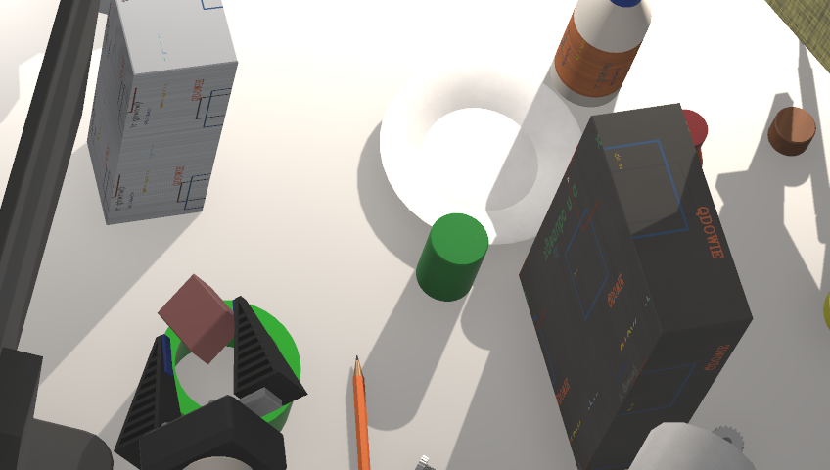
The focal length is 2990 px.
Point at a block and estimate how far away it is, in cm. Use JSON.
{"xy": [200, 318], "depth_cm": 180.4}
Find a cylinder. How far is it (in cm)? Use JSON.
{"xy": [451, 257], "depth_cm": 214.2}
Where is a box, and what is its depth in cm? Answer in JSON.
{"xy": [632, 285], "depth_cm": 197.7}
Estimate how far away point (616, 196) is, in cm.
198.2
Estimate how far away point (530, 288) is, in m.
2.190
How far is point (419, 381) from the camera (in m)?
2.157
